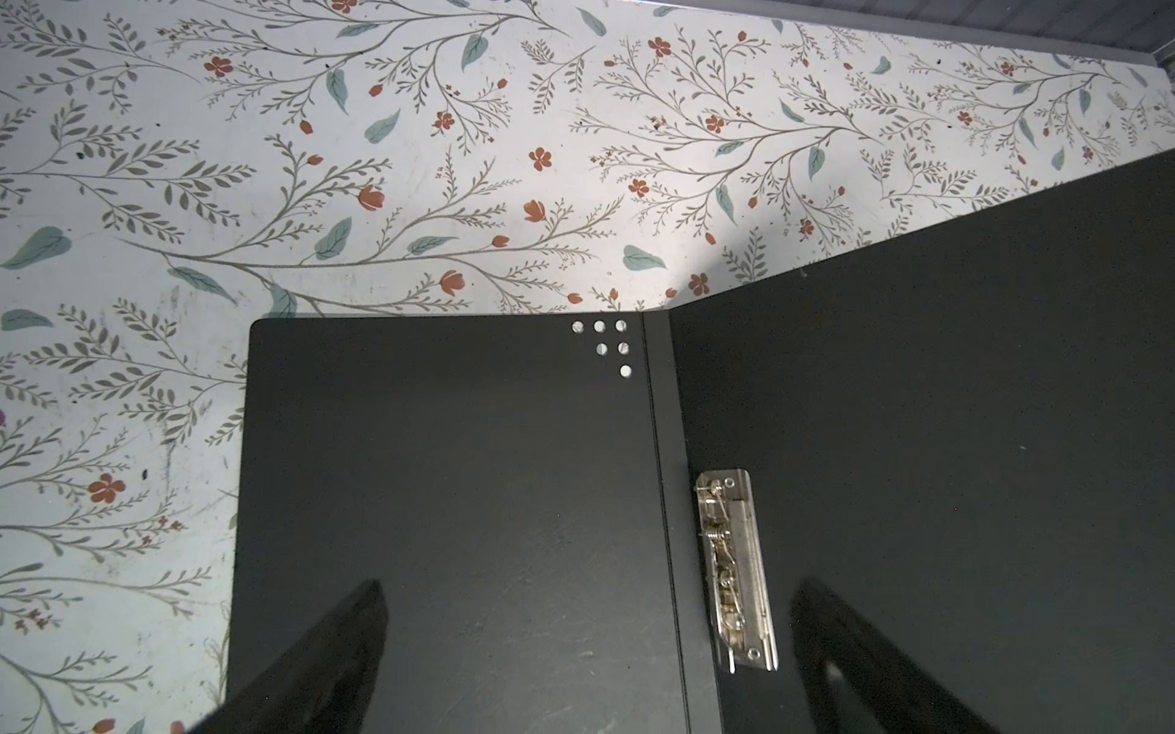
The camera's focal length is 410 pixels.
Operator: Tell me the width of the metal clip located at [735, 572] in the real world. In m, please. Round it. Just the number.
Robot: 0.03
